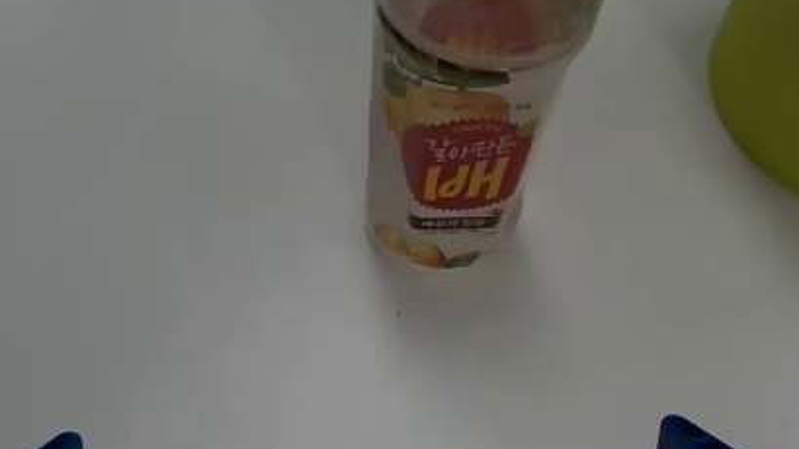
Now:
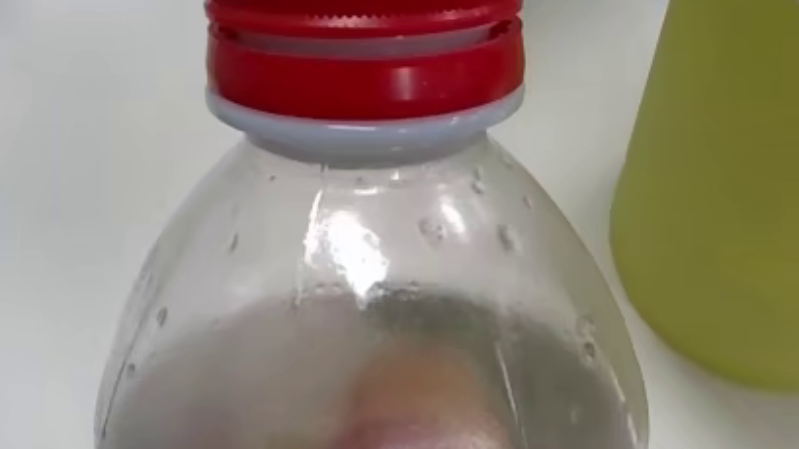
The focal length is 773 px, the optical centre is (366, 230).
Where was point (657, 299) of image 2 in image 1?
[750, 88]
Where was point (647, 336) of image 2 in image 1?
[729, 137]
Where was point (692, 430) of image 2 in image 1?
[754, 221]
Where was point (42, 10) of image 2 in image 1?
out of view
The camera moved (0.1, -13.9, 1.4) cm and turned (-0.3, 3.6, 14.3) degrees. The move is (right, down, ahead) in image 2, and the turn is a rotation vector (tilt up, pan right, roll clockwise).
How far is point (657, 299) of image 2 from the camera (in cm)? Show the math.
In image 1: (750, 88)
Lens distortion: small
Corrected for the turn = (750, 88) rotated by (0.3, -3.6, -14.3) degrees = (646, 5)
Shift in y = 5 - 299 = -294 px
Pixels from centre = 5 - 230 = -225 px
Depth = (focal length * move down - pixels from centre * move ahead) / shift = (773 * (-13.9) - (-225) * 1.4) / (-294) = (-10744.7 - (-315)) / (-294) = -10429.7 / (-294) = 35.5 cm
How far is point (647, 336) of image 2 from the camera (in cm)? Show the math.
In image 1: (729, 137)
Lens distortion: small
Corrected for the turn = (729, 137) rotated by (0.3, -3.6, -14.3) degrees = (639, 57)
Shift in y = 57 - 336 = -279 px
Pixels from centre = 57 - 230 = -173 px
Depth = (focal length * move down - pixels from centre * move ahead) / shift = (773 * (-13.9) - (-173) * 1.4) / (-279) = (-10744.7 - (-242.2)) / (-279) = -10502.5 / (-279) = 37.6 cm
